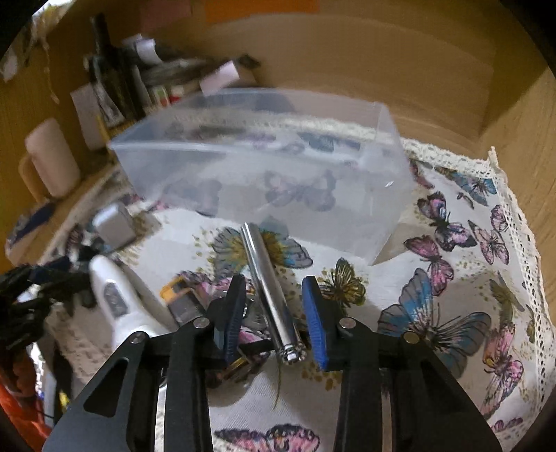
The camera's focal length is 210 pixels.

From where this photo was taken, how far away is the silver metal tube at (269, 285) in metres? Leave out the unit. 0.127
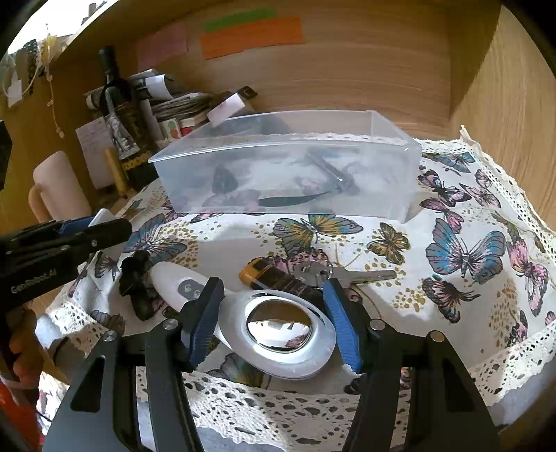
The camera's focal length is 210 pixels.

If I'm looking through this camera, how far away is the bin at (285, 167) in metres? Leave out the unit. 0.172
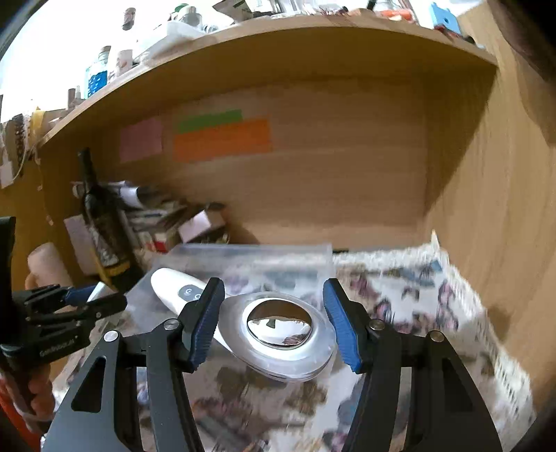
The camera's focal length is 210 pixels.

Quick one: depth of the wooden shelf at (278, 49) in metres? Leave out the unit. 0.167
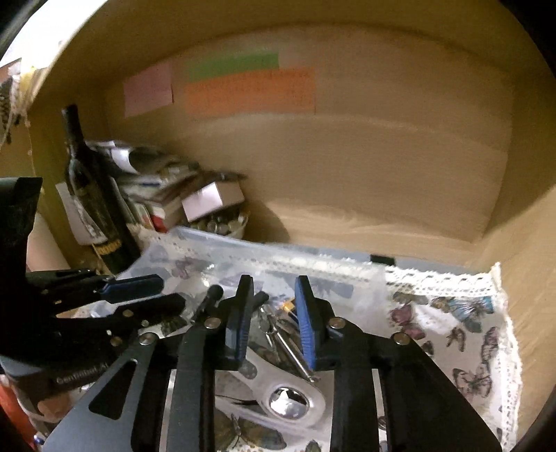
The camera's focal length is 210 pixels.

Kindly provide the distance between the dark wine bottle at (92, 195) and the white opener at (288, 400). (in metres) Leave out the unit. 0.335
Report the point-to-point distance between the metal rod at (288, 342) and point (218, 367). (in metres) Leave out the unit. 0.139
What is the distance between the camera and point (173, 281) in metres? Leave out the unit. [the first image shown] 0.135
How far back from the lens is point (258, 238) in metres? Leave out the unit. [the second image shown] 0.186
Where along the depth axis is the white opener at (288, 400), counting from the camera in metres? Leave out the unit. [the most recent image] 0.123
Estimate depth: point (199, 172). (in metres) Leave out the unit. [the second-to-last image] 0.417
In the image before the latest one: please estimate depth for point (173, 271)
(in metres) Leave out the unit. 0.151
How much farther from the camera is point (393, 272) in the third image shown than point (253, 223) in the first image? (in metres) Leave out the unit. 0.155
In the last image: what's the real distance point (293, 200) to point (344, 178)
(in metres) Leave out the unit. 0.087
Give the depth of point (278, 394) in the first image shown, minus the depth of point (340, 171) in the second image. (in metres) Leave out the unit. -0.069
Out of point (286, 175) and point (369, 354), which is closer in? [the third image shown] point (369, 354)
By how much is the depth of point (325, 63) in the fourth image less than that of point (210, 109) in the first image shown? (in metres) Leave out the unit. 0.070
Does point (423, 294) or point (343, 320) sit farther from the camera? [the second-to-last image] point (423, 294)
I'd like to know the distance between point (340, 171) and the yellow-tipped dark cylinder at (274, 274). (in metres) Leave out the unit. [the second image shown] 0.097
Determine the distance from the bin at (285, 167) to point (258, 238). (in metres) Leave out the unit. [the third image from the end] 0.065
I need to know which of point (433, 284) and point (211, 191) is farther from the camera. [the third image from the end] point (211, 191)
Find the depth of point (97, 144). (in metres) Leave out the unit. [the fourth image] 0.222
